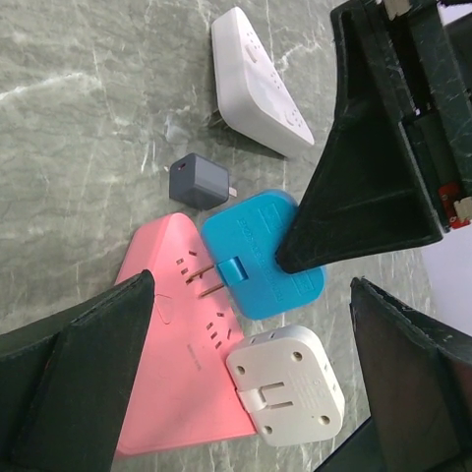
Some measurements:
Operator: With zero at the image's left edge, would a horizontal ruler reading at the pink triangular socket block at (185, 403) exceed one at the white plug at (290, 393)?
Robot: no
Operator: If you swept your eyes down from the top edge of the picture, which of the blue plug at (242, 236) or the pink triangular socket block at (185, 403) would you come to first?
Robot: the blue plug
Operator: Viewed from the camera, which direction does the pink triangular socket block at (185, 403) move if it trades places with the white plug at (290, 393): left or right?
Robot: right
